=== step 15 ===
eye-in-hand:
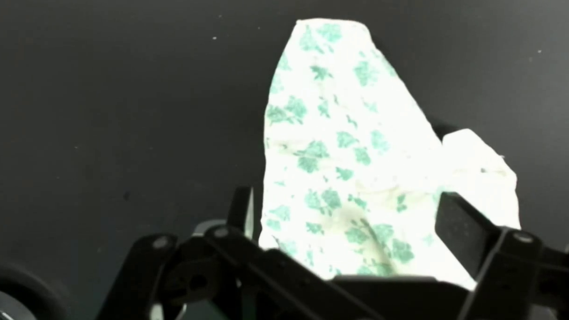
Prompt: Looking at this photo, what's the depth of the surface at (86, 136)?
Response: 26.0 centimeters

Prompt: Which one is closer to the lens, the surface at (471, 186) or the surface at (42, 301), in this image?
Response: The surface at (471, 186)

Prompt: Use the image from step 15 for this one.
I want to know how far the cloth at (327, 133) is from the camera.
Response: 20.6 centimeters

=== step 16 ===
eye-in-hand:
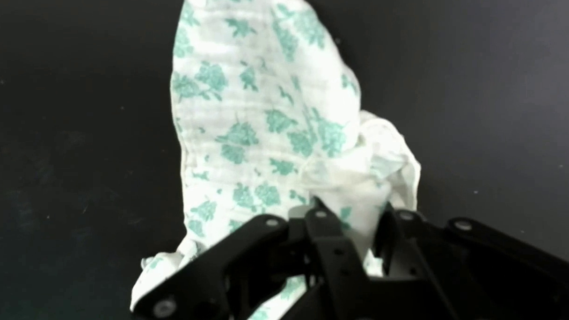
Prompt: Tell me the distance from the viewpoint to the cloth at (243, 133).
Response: 16.8 centimeters

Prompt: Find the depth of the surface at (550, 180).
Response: 16.4 centimeters

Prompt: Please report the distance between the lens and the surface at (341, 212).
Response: 13.7 centimeters

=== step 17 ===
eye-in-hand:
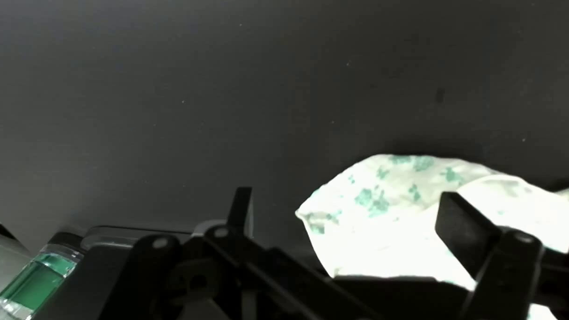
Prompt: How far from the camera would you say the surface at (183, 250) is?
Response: 11.2 centimeters

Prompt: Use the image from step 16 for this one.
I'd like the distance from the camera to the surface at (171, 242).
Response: 21.9 centimeters

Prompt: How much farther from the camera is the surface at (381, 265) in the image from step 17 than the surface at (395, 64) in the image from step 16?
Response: 10.7 centimeters

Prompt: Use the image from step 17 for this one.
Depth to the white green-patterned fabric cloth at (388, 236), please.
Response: 23.5 centimeters

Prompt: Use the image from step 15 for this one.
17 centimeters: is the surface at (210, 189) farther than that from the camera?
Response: Yep

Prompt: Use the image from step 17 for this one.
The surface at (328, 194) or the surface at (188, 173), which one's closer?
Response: The surface at (328, 194)

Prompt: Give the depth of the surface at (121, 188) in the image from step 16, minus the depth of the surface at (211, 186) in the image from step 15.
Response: -5.4 centimeters

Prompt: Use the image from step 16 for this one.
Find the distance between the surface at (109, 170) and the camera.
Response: 19.8 centimeters

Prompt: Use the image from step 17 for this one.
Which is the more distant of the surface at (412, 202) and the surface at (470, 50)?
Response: The surface at (412, 202)

